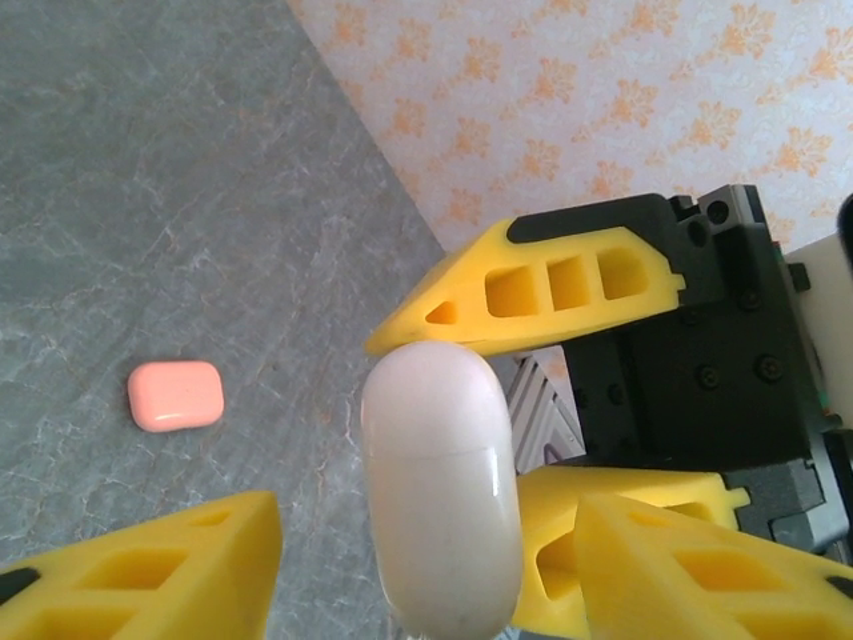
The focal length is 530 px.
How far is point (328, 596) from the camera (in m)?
0.383
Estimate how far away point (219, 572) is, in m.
0.068
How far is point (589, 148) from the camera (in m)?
0.643
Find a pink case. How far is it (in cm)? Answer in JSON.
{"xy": [173, 396], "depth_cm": 33.2}
